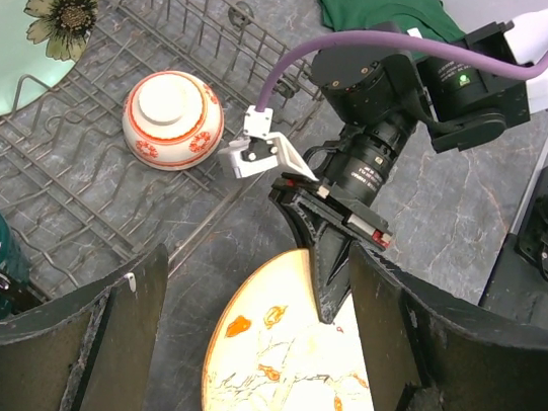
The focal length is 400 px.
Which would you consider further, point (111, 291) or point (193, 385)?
point (193, 385)

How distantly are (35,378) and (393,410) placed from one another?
0.267 ft

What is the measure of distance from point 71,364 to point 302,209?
26.0cm

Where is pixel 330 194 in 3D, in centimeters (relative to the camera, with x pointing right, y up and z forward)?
(4.5, 0.8, 31.8)

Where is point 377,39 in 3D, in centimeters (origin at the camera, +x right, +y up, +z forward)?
(6.4, 10.3, 24.7)

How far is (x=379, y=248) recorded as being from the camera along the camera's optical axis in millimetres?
350

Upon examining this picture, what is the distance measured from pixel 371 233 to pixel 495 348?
28.9cm

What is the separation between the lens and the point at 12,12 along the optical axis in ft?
1.175

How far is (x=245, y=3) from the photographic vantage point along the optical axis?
619 mm

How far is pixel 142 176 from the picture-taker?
0.436 metres

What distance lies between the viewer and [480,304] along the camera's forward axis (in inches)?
19.78

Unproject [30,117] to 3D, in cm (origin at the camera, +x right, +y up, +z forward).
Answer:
(-26.8, 9.7, 42.6)

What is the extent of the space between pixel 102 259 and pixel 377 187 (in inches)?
10.56

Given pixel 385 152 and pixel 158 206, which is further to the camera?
pixel 158 206

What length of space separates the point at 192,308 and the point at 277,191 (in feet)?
0.475

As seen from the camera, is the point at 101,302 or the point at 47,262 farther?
the point at 47,262

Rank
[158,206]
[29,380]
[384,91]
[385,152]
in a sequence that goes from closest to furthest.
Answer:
[29,380] < [384,91] < [385,152] < [158,206]

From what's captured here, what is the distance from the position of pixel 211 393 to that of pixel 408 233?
333 millimetres

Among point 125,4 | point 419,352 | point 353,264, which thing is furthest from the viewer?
point 125,4

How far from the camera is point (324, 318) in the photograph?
354mm

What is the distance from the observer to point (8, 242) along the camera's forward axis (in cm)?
29.1

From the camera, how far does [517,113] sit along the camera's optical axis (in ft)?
1.046

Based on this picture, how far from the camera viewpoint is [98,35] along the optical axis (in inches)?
19.81
